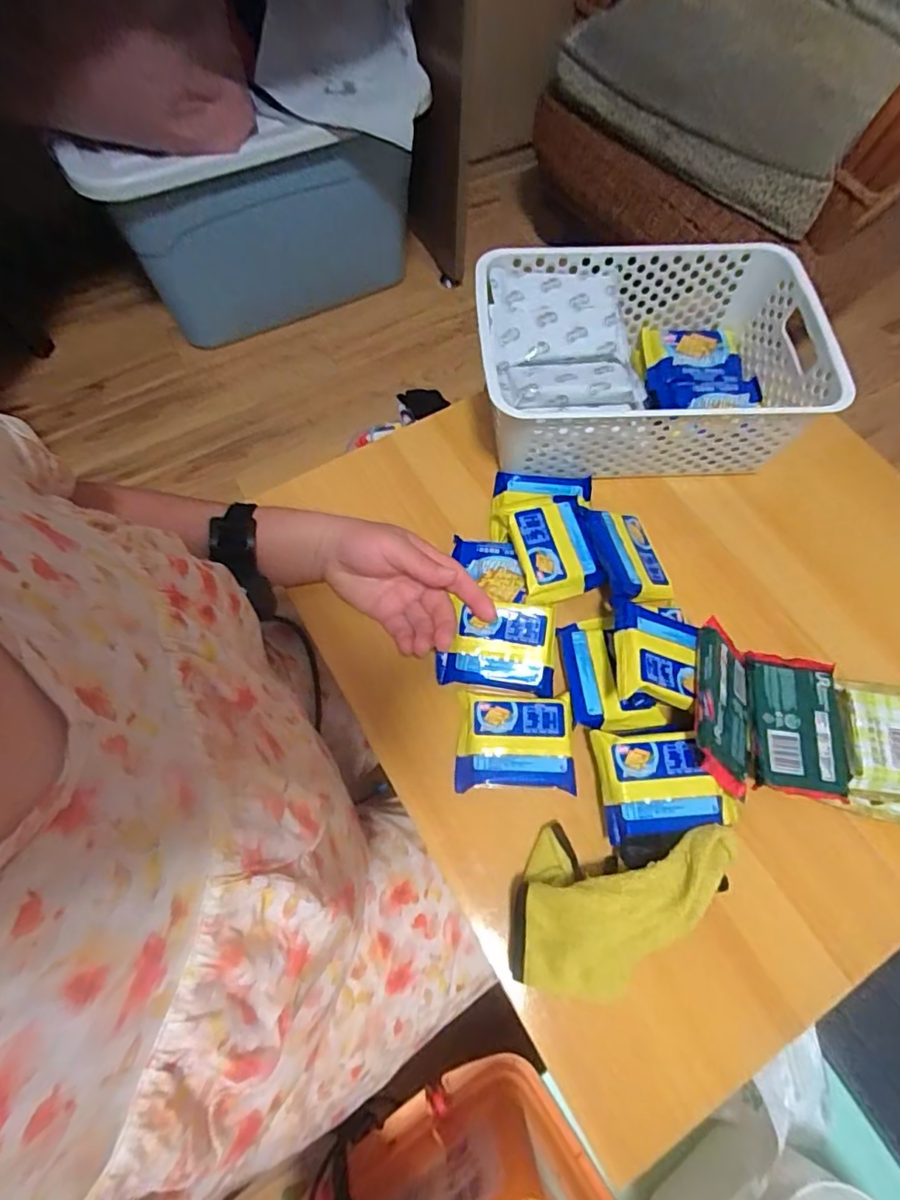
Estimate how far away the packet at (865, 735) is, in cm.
45.2
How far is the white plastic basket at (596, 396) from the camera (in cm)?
55.4
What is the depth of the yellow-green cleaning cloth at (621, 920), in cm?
40.1
